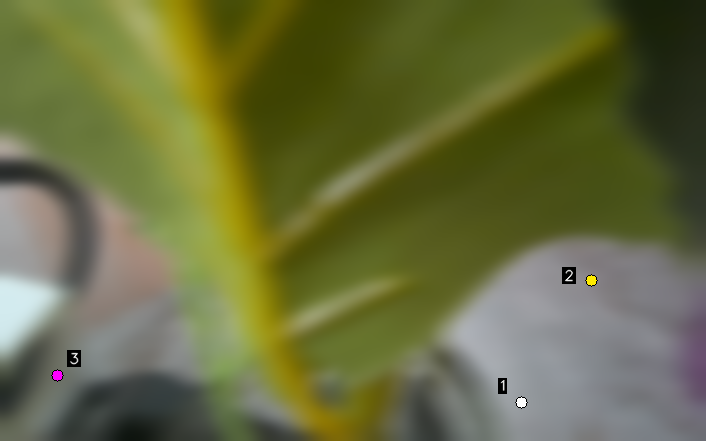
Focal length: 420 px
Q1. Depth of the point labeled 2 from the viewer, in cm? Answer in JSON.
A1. {"answer_cm": 45.6}

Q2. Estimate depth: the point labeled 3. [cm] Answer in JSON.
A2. {"answer_cm": 11.7}

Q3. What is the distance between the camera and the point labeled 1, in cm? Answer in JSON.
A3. {"answer_cm": 36.5}

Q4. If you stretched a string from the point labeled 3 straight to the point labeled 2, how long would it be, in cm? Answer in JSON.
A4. {"answer_cm": 47.7}

